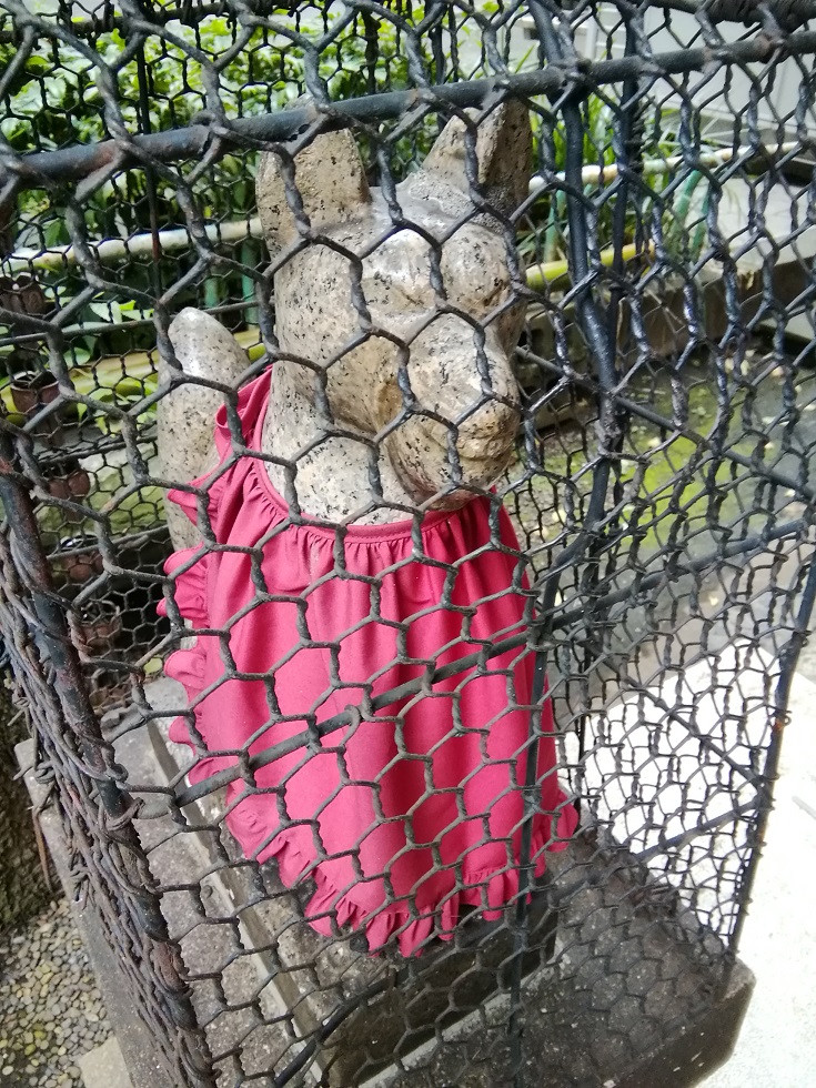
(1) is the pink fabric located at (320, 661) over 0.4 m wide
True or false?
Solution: false
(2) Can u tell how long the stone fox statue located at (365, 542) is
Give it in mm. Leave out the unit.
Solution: 467
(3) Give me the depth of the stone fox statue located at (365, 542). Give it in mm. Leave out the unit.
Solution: 701
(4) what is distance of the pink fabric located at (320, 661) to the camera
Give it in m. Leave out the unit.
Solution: 0.741
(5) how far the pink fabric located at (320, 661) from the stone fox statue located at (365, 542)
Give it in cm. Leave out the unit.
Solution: 8.7
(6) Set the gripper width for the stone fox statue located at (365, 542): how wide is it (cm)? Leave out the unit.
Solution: 19.1
